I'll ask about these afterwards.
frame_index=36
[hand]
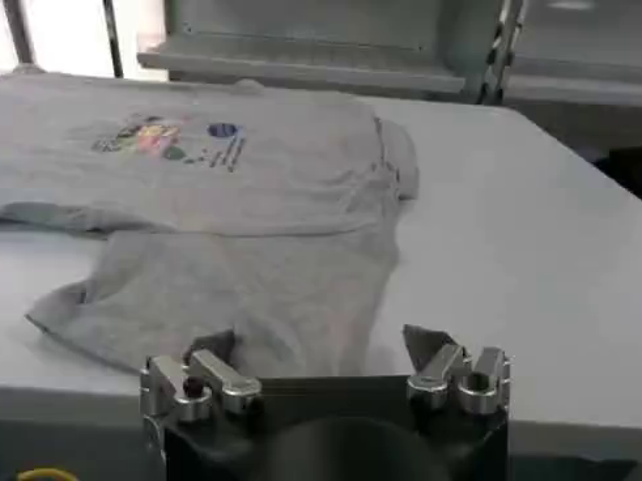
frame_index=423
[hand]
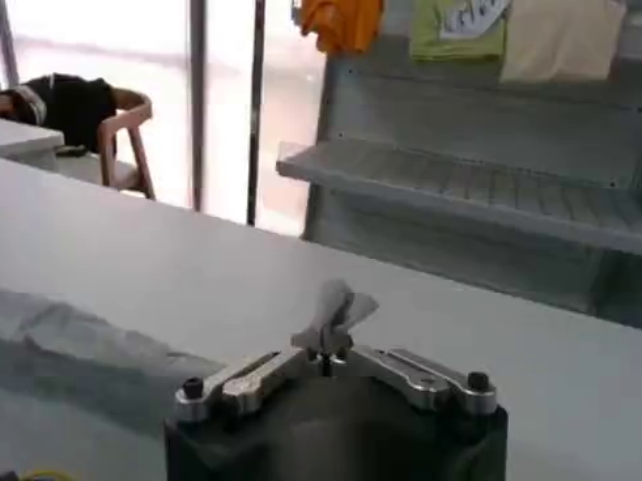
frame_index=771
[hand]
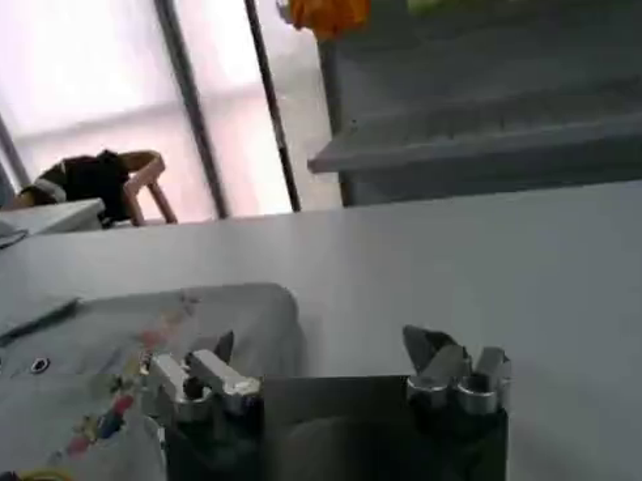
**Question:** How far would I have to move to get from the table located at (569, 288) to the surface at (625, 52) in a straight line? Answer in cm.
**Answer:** 114.9 cm

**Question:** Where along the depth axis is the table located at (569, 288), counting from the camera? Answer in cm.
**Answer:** 31.2 cm

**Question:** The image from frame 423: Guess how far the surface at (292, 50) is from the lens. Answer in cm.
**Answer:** 161.5 cm

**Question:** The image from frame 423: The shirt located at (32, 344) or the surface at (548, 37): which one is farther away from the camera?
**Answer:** The surface at (548, 37)

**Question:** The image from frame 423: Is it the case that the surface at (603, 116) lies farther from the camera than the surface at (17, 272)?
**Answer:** Yes

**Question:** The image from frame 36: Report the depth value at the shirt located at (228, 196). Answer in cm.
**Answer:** 36.6 cm

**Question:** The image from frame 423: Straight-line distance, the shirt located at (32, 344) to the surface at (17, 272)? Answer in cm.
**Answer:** 13.0 cm

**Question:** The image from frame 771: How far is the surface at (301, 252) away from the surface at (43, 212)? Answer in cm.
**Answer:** 78.8 cm

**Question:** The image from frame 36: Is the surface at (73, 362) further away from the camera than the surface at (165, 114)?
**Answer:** No

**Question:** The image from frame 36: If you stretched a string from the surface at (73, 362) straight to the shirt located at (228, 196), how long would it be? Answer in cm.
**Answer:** 18.9 cm

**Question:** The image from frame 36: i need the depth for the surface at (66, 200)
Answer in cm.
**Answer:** 33.1 cm

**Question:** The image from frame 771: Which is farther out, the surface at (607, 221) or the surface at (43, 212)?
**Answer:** The surface at (43, 212)

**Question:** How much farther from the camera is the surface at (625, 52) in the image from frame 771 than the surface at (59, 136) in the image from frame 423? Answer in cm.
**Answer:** 19.7 cm

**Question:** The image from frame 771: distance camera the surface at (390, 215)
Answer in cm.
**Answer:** 51.1 cm

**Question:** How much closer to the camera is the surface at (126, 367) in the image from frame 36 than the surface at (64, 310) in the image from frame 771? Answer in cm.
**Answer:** 18.1 cm

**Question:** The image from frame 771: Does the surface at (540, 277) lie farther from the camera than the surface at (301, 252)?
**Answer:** No

